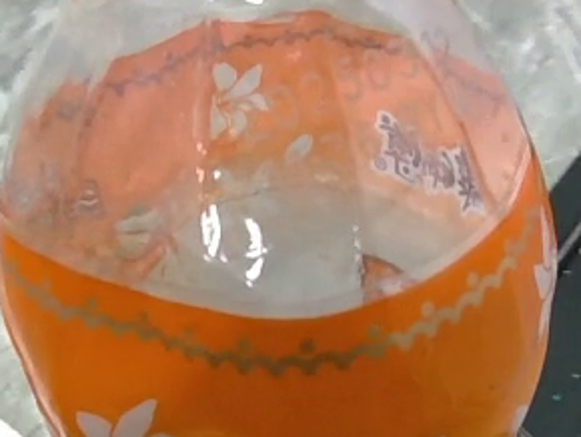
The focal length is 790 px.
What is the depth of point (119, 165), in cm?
6.7
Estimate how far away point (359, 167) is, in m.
0.065
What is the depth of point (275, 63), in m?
0.067
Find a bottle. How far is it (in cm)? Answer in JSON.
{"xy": [279, 249], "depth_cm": 6.3}
